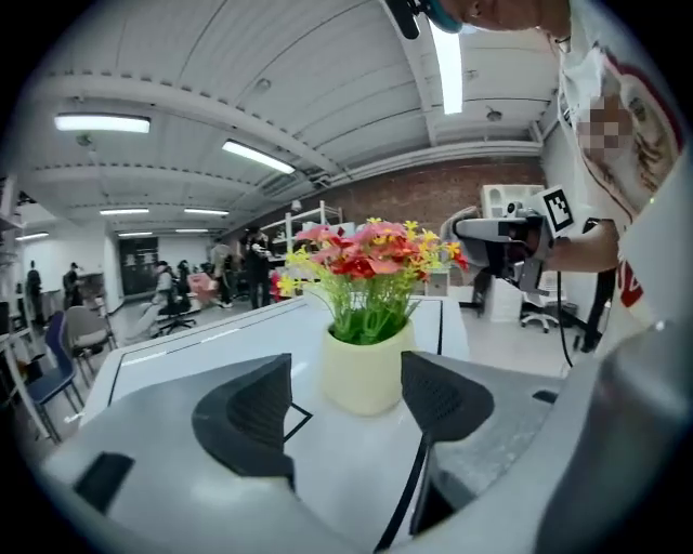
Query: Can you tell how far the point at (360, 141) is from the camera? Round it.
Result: ~8 feet
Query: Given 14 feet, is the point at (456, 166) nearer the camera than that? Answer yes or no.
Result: yes
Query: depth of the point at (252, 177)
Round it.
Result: ~10 feet
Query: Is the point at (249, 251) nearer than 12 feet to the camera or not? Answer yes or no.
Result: yes
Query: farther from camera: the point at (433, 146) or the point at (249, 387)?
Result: the point at (433, 146)
